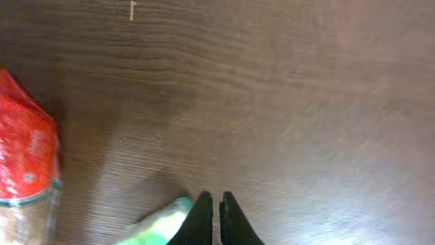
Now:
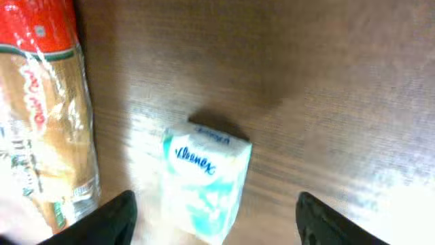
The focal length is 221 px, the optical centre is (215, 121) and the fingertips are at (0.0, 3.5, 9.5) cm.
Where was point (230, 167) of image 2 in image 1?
out of view
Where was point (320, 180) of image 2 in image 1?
out of view
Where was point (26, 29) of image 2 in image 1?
[16, 178]
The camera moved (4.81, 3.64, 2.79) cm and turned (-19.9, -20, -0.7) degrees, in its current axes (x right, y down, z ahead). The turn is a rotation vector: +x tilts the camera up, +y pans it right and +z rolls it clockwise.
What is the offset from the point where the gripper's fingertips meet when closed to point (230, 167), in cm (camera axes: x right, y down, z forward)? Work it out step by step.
Same point in image 1: out of view, so can't triangulate
Depth by eye ≈ 12.2 cm
Right of the camera = (x − centre x) × depth ÷ focal length = (230 − 215) × 12.2 ÷ 221 = 0.8 cm
Down from the camera = (y − centre y) × depth ÷ focal length = (167 − 121) × 12.2 ÷ 221 = 2.5 cm
From the fingertips = (right, down, depth) − fingertips = (0.8, 2.5, 12.2) − (0.0, 3.5, 9.5) = (0.8, -1.0, 2.7) cm
Between the fingers? no
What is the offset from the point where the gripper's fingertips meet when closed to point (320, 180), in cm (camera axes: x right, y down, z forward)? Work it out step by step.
Same point in image 1: out of view, so can't triangulate
Depth by eye ≈ 13.6 cm
Right of the camera = (x − centre x) × depth ÷ focal length = (320 − 215) × 13.6 ÷ 221 = 6.5 cm
Down from the camera = (y − centre y) × depth ÷ focal length = (180 − 121) × 13.6 ÷ 221 = 3.6 cm
From the fingertips = (right, down, depth) − fingertips = (6.5, 3.6, 13.6) − (0.0, 3.5, 9.5) = (6.5, 0.1, 4.1) cm
Between the fingers? no
